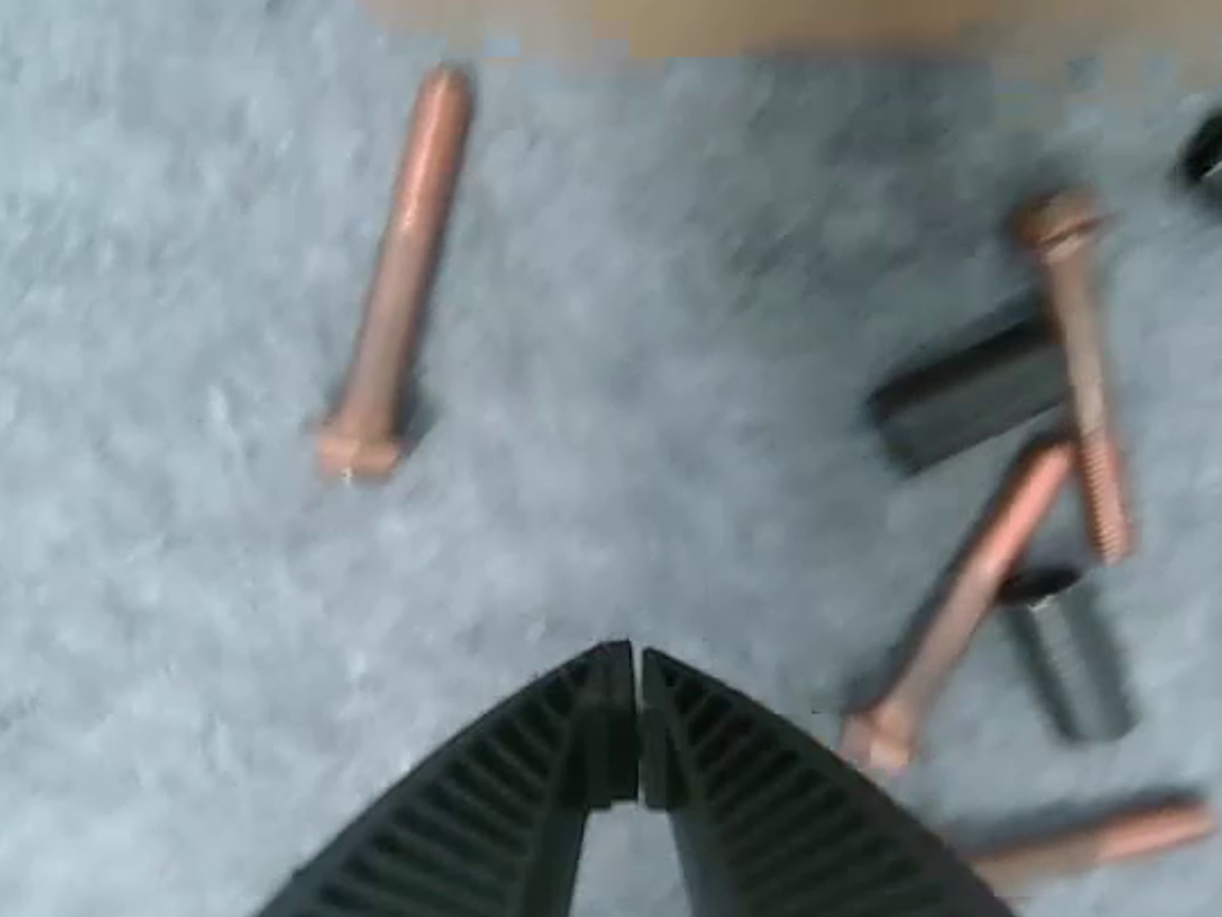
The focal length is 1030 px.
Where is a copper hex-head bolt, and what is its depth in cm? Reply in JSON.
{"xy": [1054, 226], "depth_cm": 19.0}
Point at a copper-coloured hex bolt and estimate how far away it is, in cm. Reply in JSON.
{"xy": [1175, 824], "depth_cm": 21.9}
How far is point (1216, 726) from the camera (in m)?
0.22
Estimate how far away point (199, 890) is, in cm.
21.0
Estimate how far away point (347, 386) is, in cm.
18.7
